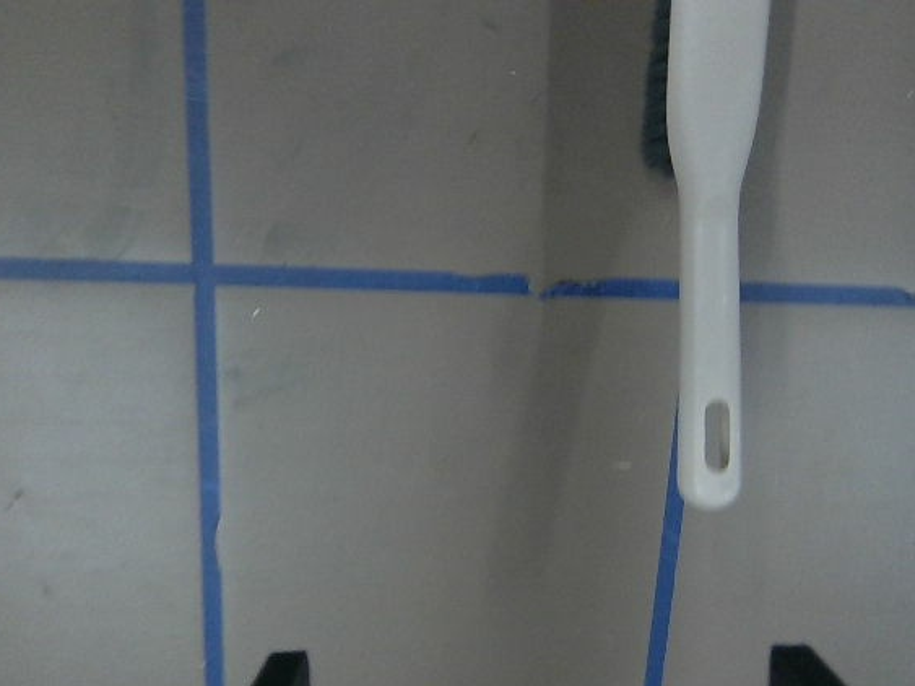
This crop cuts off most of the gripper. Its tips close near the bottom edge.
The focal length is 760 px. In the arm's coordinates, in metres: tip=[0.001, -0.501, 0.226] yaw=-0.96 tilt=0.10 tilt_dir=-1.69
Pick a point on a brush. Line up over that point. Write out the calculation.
Brush: pixel (719, 244)
Spot straight below the gripper: (472, 433)
Gap right in the image ≈ 0.096 m
Gap up in the image ≈ 0.088 m
Image right, in the arm's axes = (cos(yaw), sin(yaw)) = (cos(-0.96), sin(-0.96)) = (0.574, -0.819)
Image up, in the arm's axes = (-sin(yaw), cos(yaw)) = (0.819, 0.574)
Move = gap right · image right + gap up · image up = 0.096 · (0.574, -0.819) + 0.088 · (0.819, 0.574) = (0.127, -0.028) m
New position = tip + move = (0.001, -0.501) + (0.127, -0.028) = (0.128, -0.529) m
Length of the move = √(0.127² + (-0.028)²) = 0.130 m
Lined up to begin with (within 0.02 m)? 0.130 ≥ 0.02, so no
